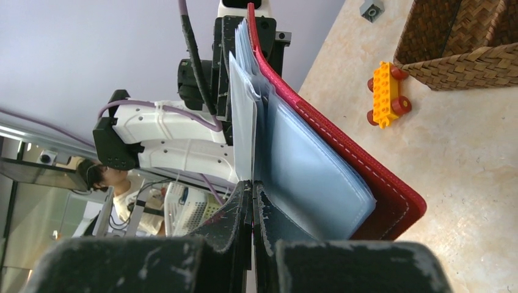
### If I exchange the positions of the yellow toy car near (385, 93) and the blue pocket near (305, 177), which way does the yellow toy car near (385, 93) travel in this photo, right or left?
left

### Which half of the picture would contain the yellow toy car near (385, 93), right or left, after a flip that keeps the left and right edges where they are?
right

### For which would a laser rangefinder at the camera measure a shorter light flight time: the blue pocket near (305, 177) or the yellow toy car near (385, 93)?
the blue pocket

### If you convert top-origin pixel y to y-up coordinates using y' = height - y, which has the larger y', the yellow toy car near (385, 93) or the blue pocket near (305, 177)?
the yellow toy car

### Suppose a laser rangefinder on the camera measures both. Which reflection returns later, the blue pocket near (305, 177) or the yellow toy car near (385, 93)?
the yellow toy car

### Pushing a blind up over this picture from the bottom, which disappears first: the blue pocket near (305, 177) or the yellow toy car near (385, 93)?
the blue pocket

